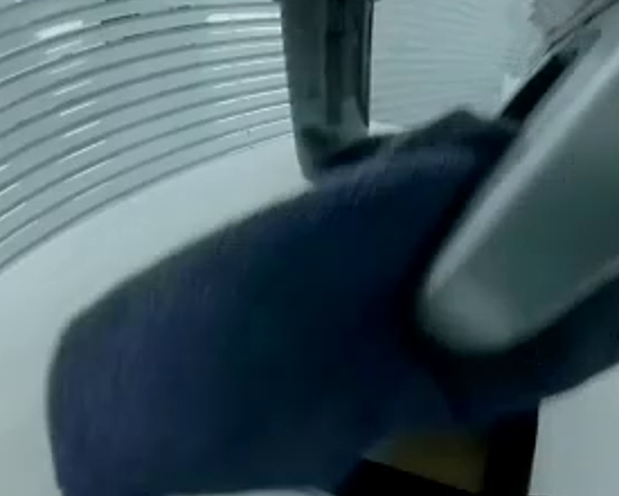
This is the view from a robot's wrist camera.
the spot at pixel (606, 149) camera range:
5 cm
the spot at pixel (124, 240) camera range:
31 cm
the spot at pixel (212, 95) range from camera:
45 cm
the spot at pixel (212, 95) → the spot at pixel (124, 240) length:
23 cm
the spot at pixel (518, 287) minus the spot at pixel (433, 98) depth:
-63 cm
